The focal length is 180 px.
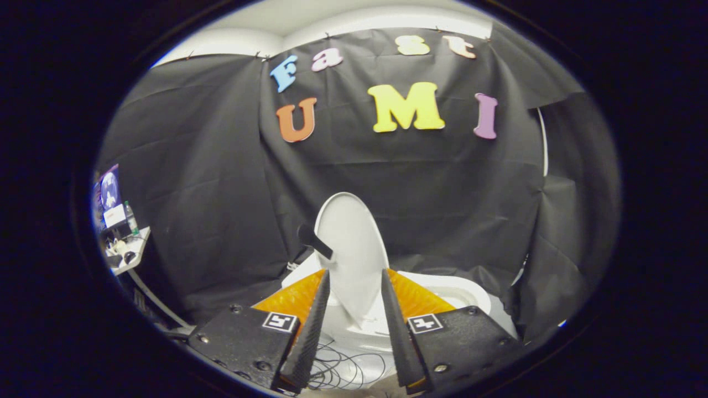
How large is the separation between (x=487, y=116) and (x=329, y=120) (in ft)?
3.178

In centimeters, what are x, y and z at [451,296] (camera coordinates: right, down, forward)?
(37.9, 44.5, 55.4)

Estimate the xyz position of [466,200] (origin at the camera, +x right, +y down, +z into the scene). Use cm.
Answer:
(65.7, -1.1, 95.5)

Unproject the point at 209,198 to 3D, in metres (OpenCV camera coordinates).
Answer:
(-0.938, -0.023, 0.821)

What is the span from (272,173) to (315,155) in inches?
14.79

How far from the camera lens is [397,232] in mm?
1173

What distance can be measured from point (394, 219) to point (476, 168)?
2.126 feet

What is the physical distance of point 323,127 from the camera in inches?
41.04

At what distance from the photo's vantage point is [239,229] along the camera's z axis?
3.283 ft

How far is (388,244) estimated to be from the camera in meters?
1.229

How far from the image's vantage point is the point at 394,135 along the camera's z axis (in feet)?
3.065

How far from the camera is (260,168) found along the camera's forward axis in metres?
1.125

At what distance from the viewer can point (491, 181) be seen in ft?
2.781

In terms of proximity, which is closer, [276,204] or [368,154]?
[368,154]

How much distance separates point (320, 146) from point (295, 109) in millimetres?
389

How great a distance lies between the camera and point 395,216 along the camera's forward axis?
113.3cm

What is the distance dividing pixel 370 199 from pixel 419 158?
0.423 metres

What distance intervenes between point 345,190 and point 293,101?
33.16 inches

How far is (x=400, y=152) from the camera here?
96.5 cm

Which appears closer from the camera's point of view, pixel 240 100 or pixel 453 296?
pixel 453 296

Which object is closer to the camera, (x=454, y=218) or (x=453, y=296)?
(x=453, y=296)
